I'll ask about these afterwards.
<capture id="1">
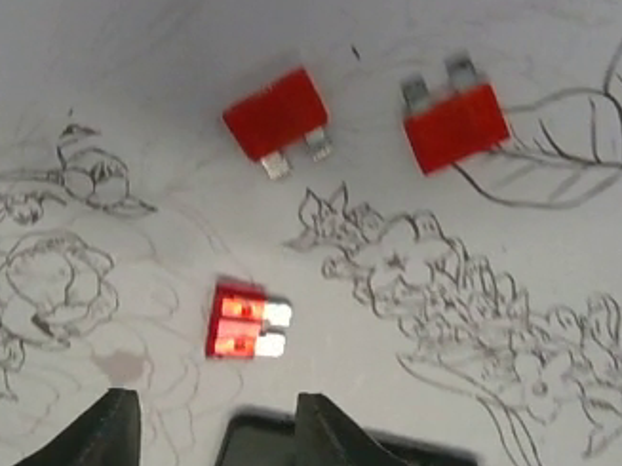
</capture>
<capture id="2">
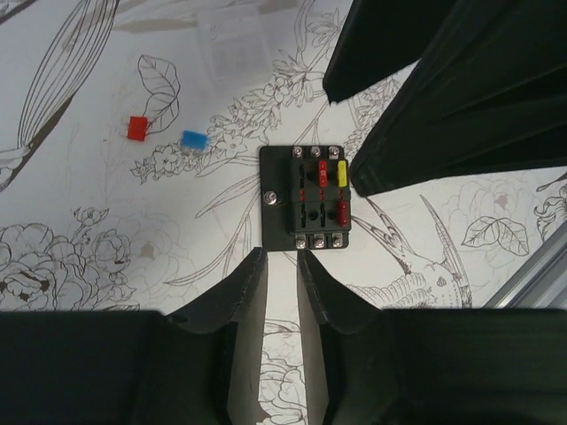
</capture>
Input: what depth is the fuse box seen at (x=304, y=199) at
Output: roughly 26.5 cm
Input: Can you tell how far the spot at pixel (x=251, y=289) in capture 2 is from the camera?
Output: roughly 9.7 cm
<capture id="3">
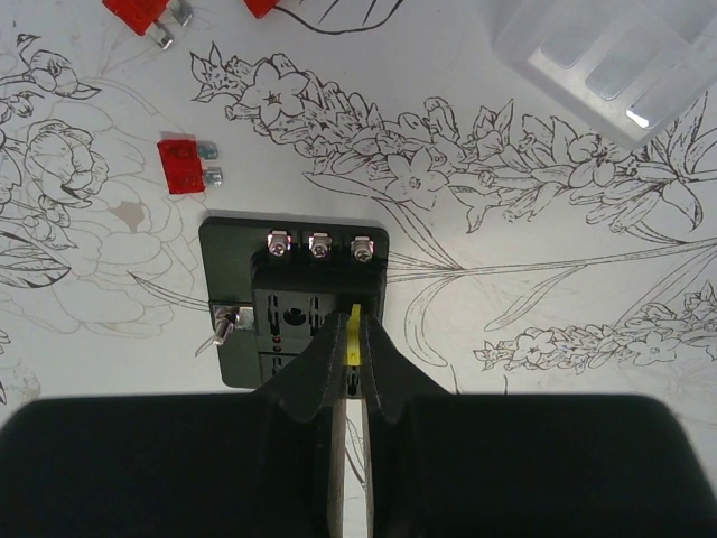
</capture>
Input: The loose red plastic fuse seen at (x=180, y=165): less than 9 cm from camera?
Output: no
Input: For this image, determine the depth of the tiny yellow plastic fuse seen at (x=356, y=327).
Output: roughly 12.7 cm
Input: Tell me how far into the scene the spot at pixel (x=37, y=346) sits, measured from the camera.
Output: roughly 20.4 cm
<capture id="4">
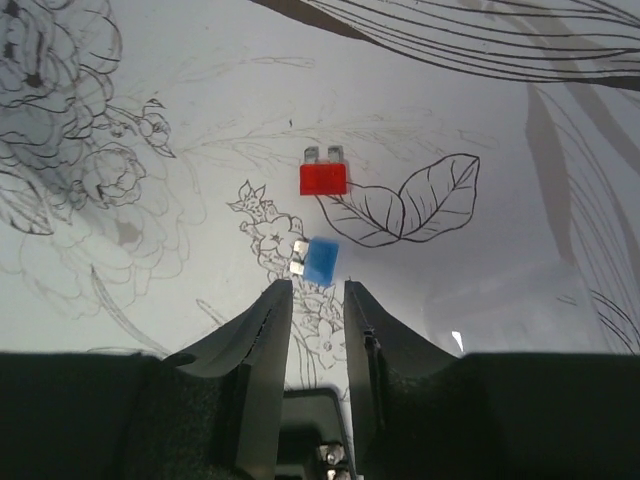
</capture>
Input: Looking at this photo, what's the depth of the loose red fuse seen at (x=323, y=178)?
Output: roughly 15.8 cm
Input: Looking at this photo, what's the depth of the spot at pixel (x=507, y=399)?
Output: roughly 3.2 cm
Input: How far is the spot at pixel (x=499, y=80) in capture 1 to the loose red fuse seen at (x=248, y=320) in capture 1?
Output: roughly 7.5 cm
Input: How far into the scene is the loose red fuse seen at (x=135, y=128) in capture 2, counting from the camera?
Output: roughly 26.9 cm
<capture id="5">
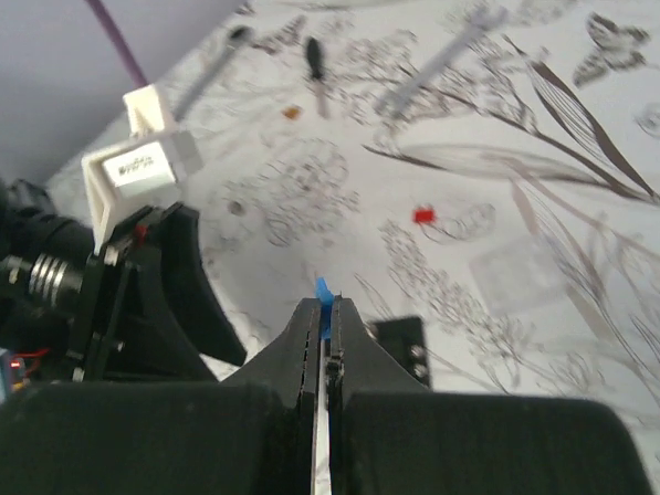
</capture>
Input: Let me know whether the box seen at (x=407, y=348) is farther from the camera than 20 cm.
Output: yes
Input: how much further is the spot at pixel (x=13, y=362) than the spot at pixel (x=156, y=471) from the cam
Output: roughly 42.7 cm
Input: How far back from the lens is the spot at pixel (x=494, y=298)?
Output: roughly 34.5 cm
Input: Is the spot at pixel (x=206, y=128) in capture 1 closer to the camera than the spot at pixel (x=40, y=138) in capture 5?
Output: yes
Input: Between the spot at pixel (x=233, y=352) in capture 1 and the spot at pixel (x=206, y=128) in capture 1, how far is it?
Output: roughly 5.5 cm
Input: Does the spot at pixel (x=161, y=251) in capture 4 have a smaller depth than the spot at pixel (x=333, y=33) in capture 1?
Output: no
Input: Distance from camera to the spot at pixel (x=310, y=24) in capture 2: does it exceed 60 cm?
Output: no
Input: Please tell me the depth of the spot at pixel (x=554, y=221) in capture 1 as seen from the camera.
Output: roughly 17.5 cm
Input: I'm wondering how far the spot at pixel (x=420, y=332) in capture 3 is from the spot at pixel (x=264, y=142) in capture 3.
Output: roughly 10.0 cm
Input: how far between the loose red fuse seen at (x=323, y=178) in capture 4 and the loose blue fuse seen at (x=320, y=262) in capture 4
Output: roughly 3.6 cm
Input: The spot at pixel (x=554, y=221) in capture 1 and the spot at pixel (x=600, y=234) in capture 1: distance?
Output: roughly 1.2 cm
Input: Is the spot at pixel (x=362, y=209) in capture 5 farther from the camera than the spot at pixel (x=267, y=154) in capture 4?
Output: yes
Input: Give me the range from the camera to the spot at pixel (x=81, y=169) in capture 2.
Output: roughly 26.4 cm
